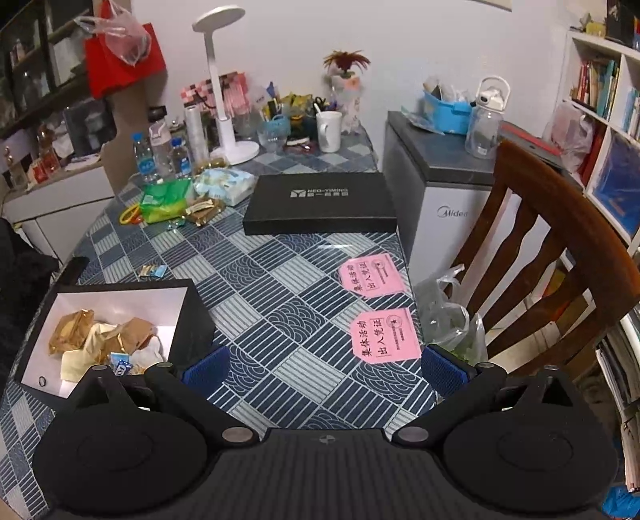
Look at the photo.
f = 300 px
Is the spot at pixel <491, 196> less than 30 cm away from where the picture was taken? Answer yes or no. No
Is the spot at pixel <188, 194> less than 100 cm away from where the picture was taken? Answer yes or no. Yes
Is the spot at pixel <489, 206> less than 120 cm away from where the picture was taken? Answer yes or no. Yes
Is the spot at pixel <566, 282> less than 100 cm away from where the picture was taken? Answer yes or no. Yes
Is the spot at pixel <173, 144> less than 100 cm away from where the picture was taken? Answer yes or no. Yes
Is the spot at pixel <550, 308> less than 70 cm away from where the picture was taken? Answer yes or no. Yes
